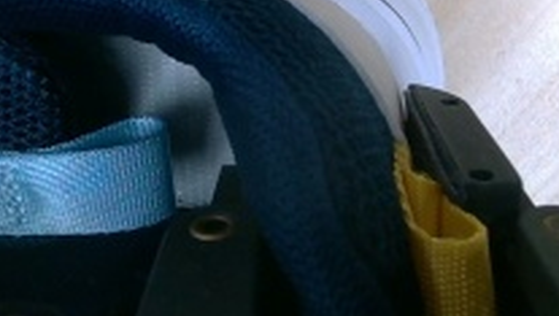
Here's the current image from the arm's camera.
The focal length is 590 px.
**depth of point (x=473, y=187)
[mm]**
It's 76 millimetres away.

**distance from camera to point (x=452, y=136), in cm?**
8.8 centimetres, roughly.

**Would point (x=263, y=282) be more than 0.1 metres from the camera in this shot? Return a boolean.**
false

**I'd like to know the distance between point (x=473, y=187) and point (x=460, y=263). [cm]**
Around 1.1 centimetres, point to point.

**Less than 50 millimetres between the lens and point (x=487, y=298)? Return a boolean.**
false

